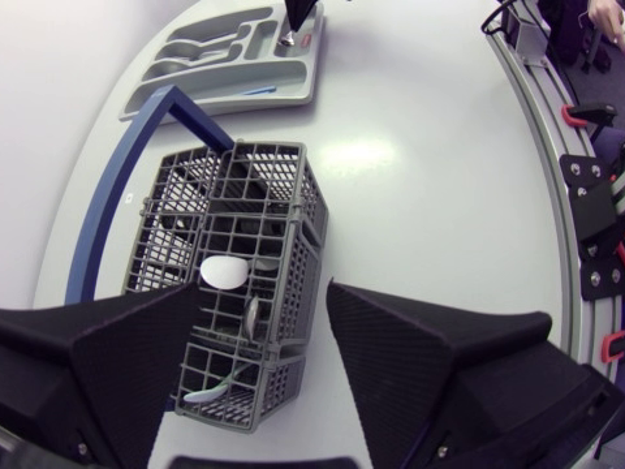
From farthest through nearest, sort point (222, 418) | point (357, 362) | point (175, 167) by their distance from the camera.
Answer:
point (175, 167) → point (222, 418) → point (357, 362)

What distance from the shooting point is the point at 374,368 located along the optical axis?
0.075 meters

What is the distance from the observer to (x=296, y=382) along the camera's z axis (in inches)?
10.02

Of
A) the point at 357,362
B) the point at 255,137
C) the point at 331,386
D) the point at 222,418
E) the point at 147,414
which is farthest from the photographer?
the point at 255,137

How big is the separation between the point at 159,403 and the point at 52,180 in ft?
2.253

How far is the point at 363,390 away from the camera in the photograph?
0.081 metres

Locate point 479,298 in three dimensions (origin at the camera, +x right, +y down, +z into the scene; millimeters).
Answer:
(172, 67, 262)

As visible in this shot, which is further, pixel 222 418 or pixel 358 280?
pixel 358 280

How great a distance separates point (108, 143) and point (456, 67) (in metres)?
0.673

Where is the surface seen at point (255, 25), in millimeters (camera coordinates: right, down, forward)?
(-88, -377, 430)

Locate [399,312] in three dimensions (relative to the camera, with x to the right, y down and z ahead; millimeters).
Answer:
(21, 18, 66)

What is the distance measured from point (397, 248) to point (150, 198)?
9.84 inches

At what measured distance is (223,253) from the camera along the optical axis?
0.668 ft

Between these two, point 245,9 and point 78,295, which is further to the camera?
point 245,9

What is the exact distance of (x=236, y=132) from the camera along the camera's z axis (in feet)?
1.330

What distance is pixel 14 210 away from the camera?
37.2 centimetres

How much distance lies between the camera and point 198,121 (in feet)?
0.630

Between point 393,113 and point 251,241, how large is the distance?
10.27 inches

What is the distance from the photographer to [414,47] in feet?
1.265

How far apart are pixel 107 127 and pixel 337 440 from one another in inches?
28.58

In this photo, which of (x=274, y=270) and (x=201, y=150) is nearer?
(x=274, y=270)

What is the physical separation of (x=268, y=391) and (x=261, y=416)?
0.80 inches

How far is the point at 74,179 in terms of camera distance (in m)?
0.492
